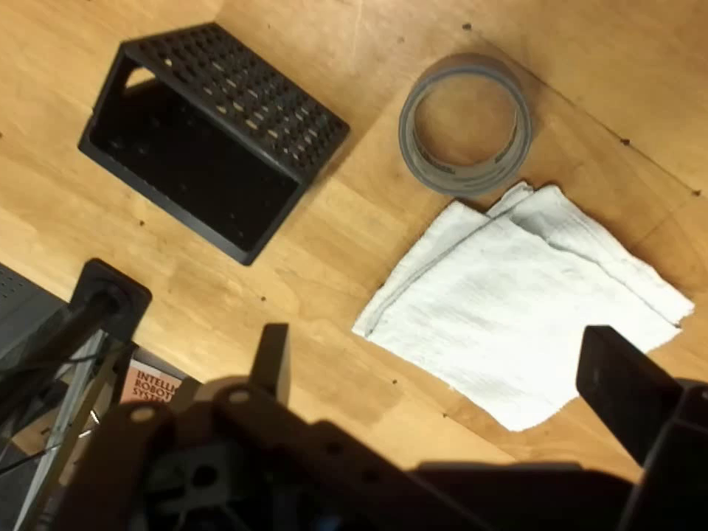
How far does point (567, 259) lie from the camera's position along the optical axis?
0.45m

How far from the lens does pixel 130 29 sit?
43.2 centimetres

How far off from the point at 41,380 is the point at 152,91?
26.3cm

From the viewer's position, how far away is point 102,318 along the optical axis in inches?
21.21

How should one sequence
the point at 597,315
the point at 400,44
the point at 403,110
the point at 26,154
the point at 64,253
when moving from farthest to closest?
1. the point at 64,253
2. the point at 26,154
3. the point at 597,315
4. the point at 400,44
5. the point at 403,110

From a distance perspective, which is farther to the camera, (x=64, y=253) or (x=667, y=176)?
(x=64, y=253)

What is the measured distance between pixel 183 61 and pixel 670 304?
0.41m

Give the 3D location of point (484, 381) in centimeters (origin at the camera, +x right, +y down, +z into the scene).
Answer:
(12.6, 11.3, 53.0)

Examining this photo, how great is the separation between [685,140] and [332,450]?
41.4 centimetres

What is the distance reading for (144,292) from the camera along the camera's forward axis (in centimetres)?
55.8

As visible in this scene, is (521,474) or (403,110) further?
(403,110)

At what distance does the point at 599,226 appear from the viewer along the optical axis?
1.404ft

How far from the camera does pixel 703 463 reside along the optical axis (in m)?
0.09

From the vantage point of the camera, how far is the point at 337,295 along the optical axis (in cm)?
52.3

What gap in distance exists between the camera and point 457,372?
1.741 ft

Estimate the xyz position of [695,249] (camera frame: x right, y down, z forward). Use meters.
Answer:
(0.270, -0.013, 0.440)

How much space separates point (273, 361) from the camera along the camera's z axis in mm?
131

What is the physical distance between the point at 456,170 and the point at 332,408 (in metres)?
0.31

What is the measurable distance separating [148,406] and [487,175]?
0.34 m

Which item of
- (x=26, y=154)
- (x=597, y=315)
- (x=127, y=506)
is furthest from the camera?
(x=26, y=154)

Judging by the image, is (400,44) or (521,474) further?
(400,44)

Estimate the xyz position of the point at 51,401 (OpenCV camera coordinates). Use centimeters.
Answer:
(-106.6, 48.1, 187.0)

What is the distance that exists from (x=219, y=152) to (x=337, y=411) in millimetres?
321
